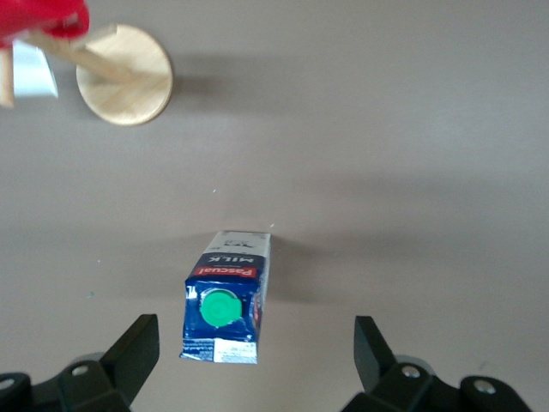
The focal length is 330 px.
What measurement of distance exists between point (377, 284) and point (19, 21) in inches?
19.08

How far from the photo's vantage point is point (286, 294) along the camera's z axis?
0.505 meters

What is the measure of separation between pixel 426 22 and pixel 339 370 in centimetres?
52.2

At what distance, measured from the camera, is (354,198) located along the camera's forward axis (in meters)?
0.478

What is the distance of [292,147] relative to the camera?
466 millimetres

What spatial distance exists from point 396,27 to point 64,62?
0.450 m

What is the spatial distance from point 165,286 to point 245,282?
0.250m

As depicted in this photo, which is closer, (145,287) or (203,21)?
(203,21)

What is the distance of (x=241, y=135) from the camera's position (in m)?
0.463

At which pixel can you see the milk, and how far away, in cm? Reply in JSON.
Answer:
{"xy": [225, 309], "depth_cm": 29.5}

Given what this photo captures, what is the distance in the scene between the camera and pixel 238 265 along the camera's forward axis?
0.339 metres

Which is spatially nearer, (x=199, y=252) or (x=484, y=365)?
(x=199, y=252)

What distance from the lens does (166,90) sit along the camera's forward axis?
0.445 meters

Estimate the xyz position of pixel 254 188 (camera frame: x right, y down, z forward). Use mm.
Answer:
(-33, -30, 476)

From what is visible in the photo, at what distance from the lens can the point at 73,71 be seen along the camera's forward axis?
1.474ft

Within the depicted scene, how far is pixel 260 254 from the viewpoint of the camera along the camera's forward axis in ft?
1.268

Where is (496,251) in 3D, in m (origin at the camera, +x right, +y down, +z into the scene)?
(0.327, 0.063, 0.492)

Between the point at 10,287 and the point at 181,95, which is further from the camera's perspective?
the point at 10,287
